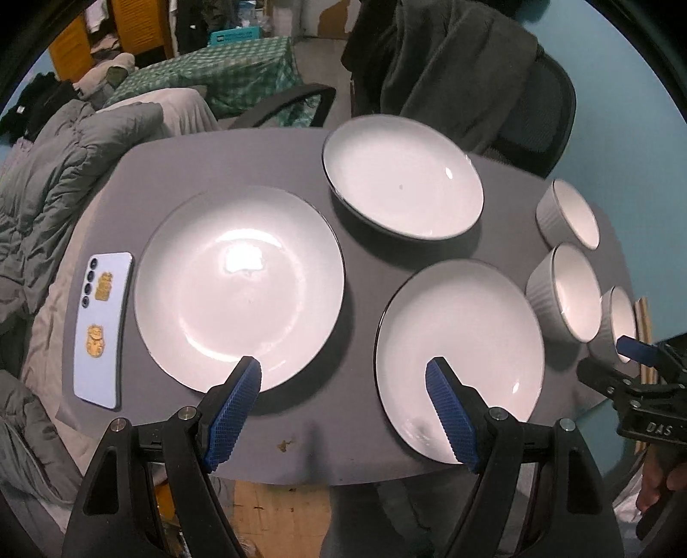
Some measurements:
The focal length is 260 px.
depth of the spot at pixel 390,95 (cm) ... 43
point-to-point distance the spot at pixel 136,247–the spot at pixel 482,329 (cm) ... 34
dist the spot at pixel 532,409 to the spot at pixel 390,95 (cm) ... 56
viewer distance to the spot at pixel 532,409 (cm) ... 18
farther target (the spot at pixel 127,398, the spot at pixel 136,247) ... spot at pixel 136,247
